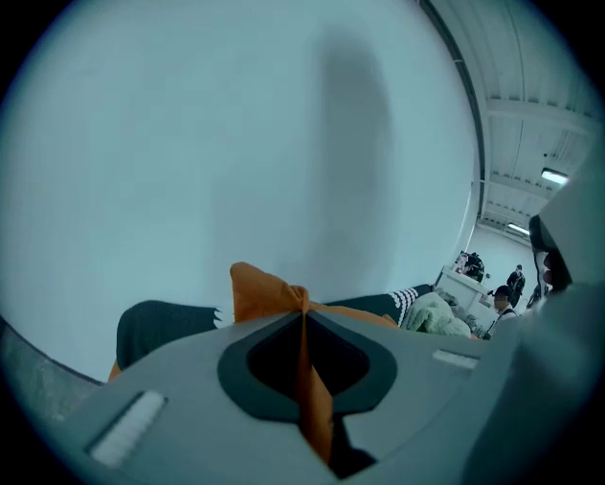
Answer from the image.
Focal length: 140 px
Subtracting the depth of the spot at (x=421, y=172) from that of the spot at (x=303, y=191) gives -6.2 inches.
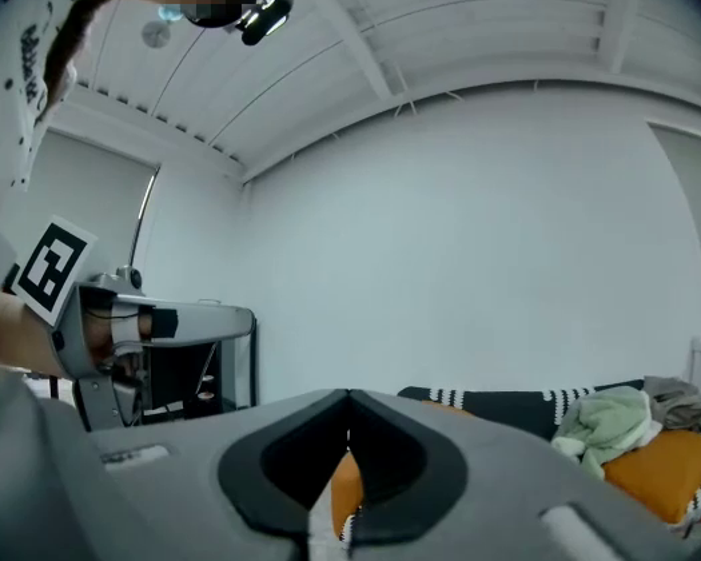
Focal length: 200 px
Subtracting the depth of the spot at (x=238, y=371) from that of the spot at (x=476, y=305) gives -27.9 inches.
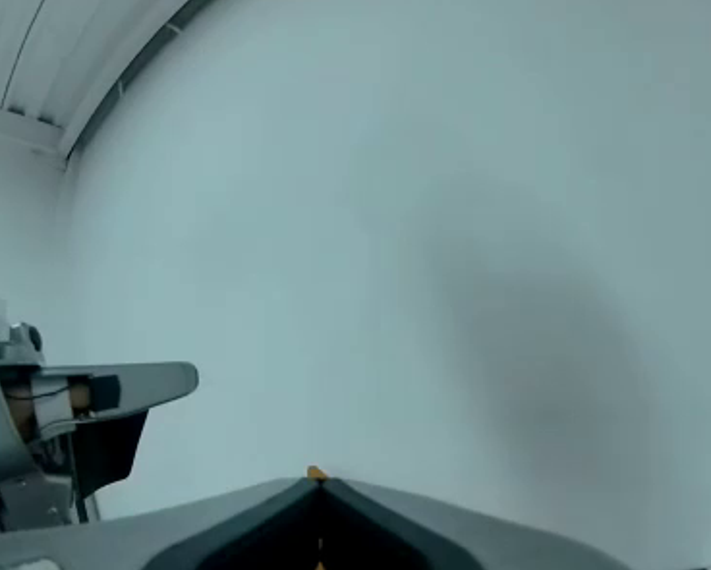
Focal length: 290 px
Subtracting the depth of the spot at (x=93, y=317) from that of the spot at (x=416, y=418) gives -22.4 inches.
